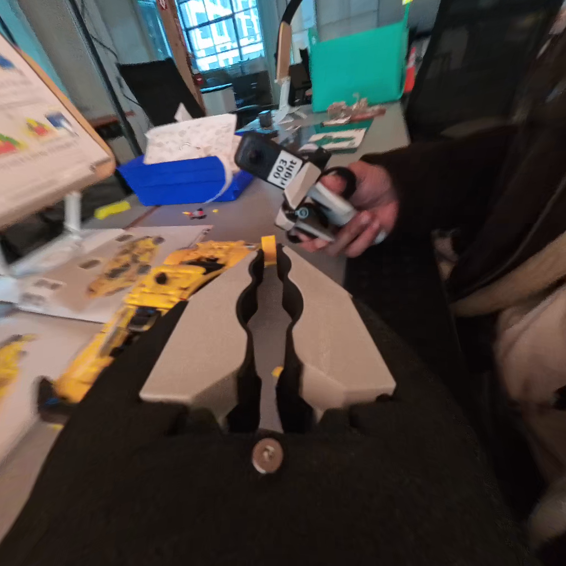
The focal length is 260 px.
> how far away is the spot at (226, 175) from the camera in this shot
(in millimetres)
509 mm
> Give me the depth of the tilted board near (17, 111). (in millimetres)
378 mm
> Estimate the distance between the camera and the blue bin near (182, 182). (in millimetres)
568 mm
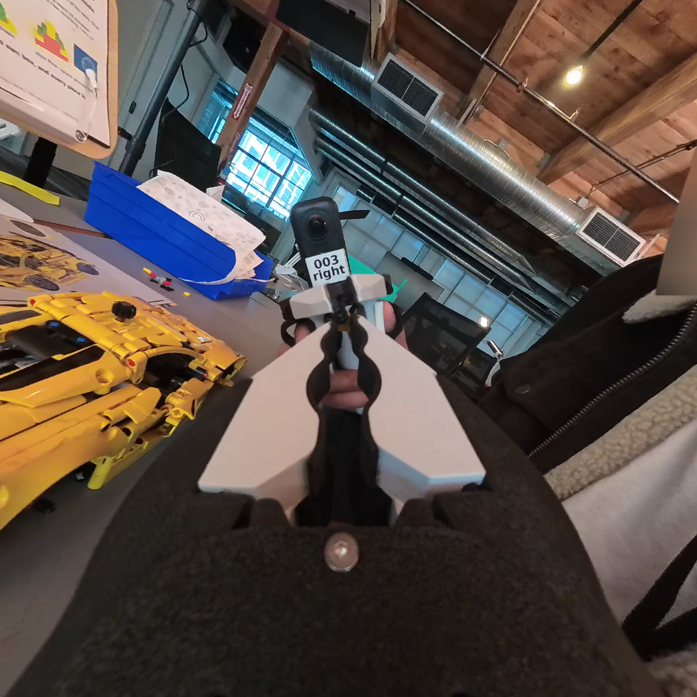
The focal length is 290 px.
> how far away is the blue bin near (158, 233) from the camera in this shot
(in millimetres)
512 mm
> Give me the depth of the instruction booklet near (37, 256). (in millimetres)
325 mm
> Estimate the distance between the camera and the yellow lego car near (94, 377). (in millimetres)
153 mm
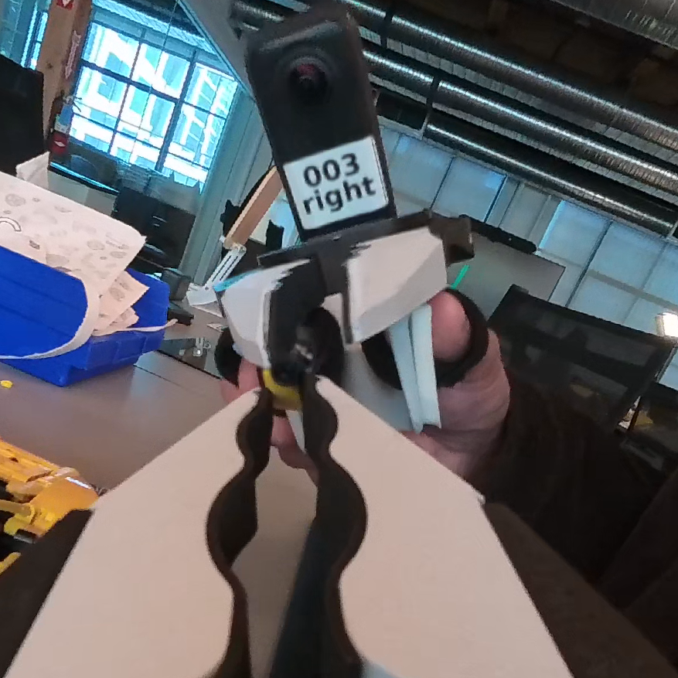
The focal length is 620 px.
> how far away is the spot at (144, 441) from the camera in this shot
(in millimetres)
512 mm
> Give me the depth of the spot at (323, 310). (in millimetres)
150 mm
> Estimate the distance between the camera and the spot at (677, 492). (in millimetres)
319 mm
